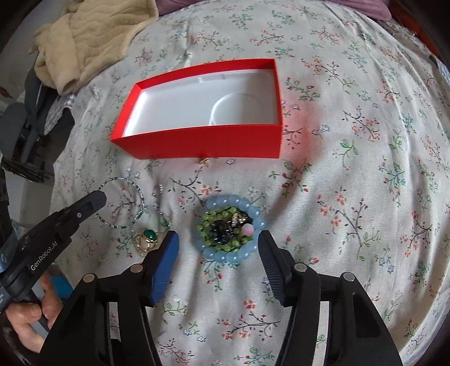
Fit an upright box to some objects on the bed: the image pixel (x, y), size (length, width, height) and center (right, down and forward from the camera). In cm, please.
- red box: [233, 108]; [18.3, 10.3, 5.1]; [-3.4, -8.2, 17.6] cm

